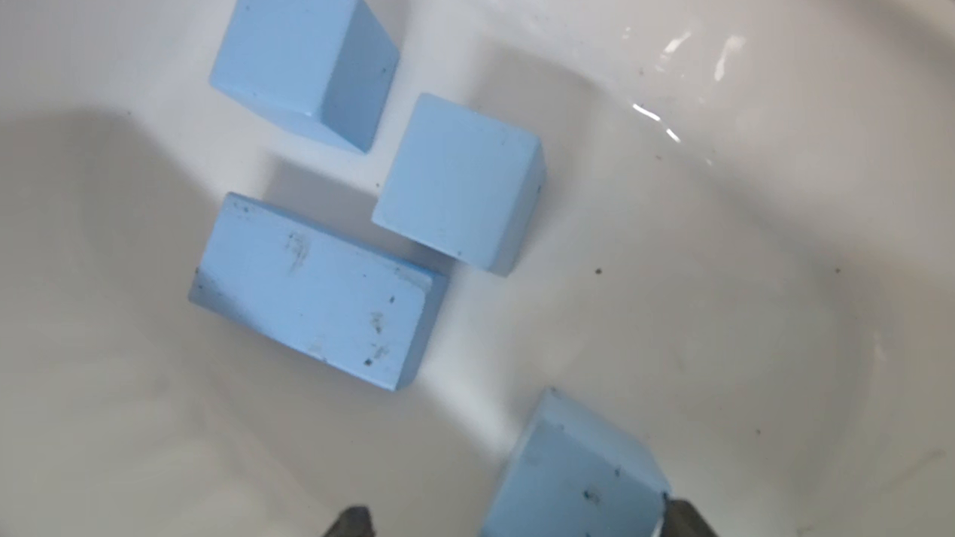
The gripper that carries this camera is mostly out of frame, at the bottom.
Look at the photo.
(1) how far is the blue block at (340, 301) in front of gripper along the direction its pointing
Solution: ~4.6 cm
(2) teleop check: sideways distance from claw to the small matte sky-blue cube at (576, 511)?
Solution: right by 1.2 cm
(3) offset fingertips→the white plastic tub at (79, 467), gripper frame, all three axes
Solution: left by 9.0 cm, up by 0.3 cm, forward by 1.0 cm
